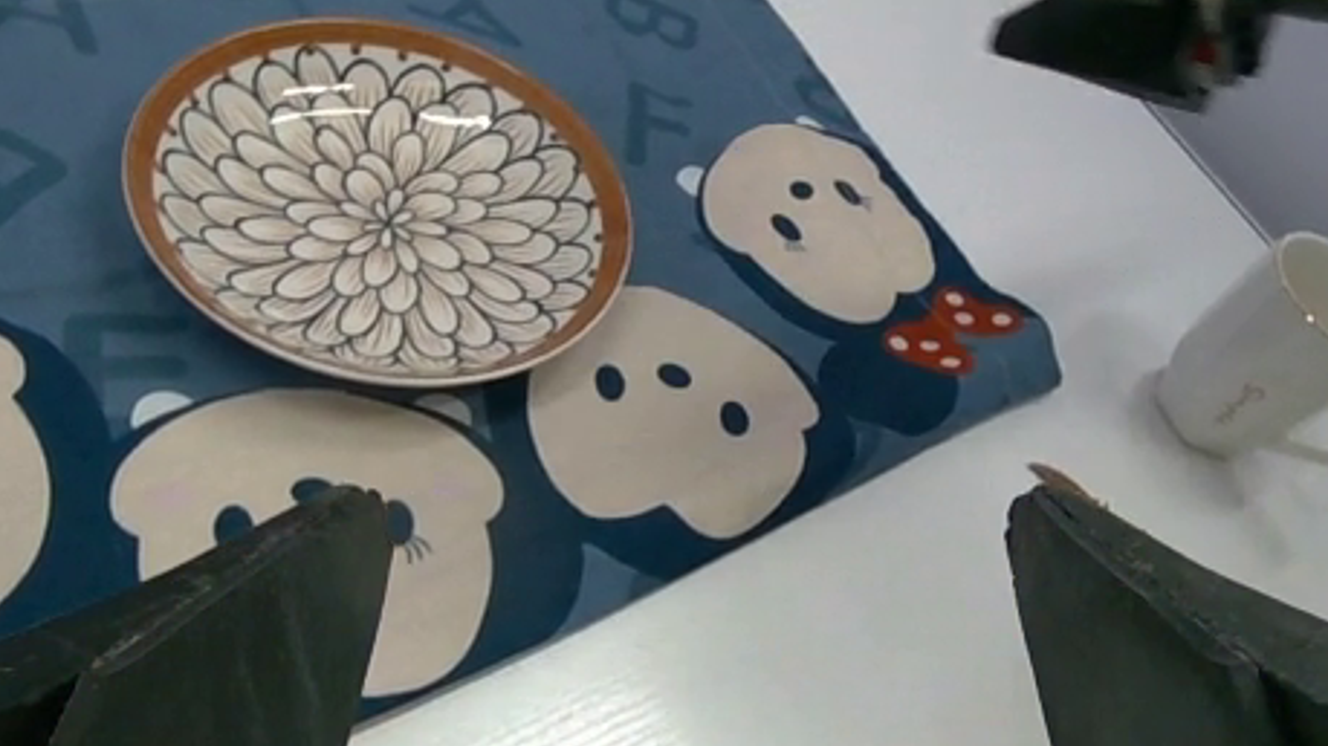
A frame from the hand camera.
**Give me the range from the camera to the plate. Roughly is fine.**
about 50 centimetres

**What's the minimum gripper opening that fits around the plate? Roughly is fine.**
about 20 centimetres

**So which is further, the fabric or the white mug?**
the white mug

